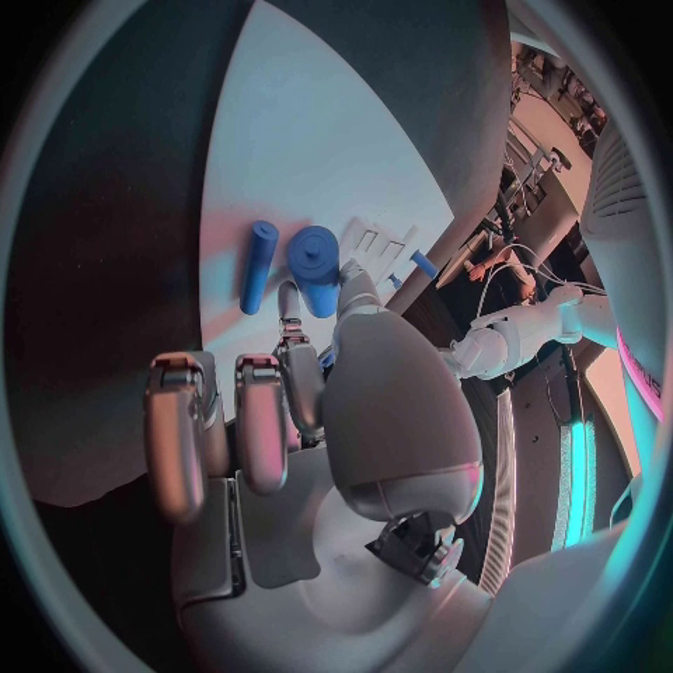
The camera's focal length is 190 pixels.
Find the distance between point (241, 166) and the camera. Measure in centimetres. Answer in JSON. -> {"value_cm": 6.2}
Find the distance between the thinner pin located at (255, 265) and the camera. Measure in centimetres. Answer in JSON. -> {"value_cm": 9.1}
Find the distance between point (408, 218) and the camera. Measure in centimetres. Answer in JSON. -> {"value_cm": 18.3}
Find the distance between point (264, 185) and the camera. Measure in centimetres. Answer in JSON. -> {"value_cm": 7.5}
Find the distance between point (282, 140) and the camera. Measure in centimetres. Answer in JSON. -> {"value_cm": 6.4}
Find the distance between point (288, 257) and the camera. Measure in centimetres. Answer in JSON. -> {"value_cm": 11.2}
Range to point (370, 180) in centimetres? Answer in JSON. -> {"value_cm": 11.2}
